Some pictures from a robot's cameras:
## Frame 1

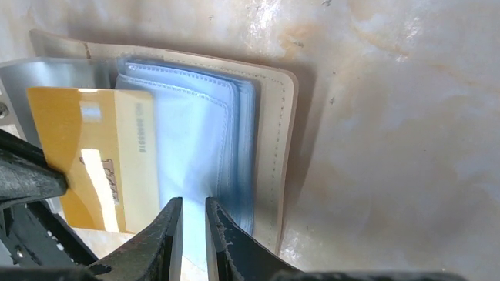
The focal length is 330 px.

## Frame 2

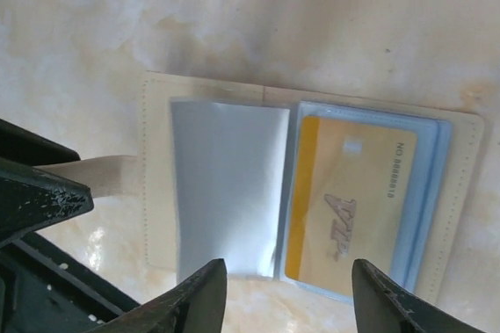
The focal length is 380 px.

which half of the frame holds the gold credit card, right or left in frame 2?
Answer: Right
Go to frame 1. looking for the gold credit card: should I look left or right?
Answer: Left
